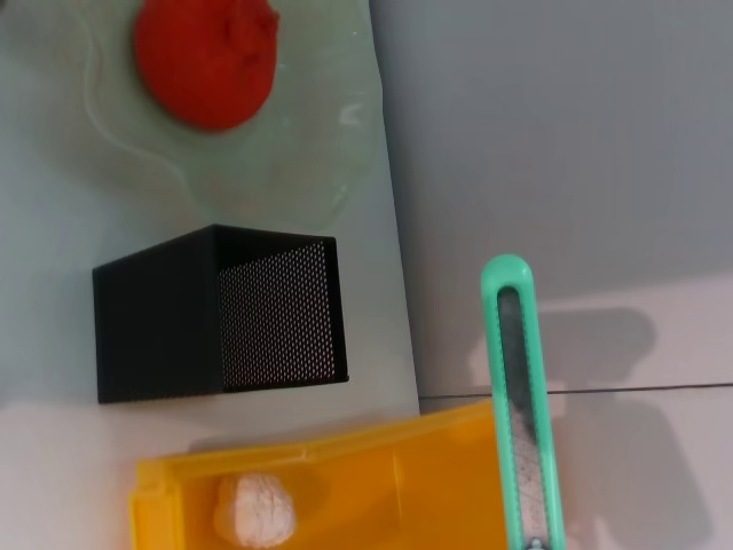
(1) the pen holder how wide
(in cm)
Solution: The pen holder: about 7 cm.
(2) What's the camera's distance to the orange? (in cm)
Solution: It's about 37 cm away.
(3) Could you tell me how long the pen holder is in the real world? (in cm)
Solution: Best guess, 13 cm.
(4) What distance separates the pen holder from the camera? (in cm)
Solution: Roughly 29 cm from the viewpoint.
